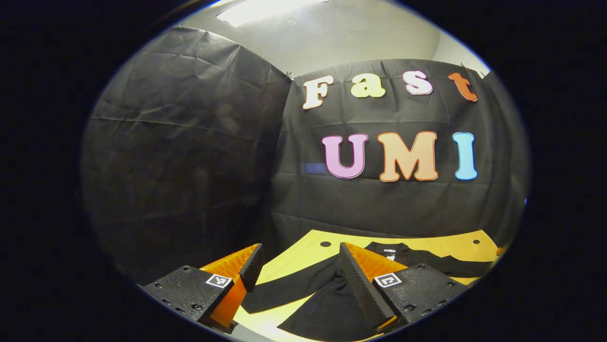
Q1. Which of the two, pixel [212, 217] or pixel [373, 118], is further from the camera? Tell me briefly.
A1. Pixel [373, 118], I'd say.

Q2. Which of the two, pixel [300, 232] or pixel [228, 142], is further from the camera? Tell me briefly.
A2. Pixel [300, 232], I'd say.

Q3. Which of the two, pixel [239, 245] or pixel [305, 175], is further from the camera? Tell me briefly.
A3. Pixel [305, 175], I'd say.

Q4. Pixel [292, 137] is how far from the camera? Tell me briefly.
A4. Estimated at 44 inches.

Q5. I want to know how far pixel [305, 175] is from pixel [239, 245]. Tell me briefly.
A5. 27 inches

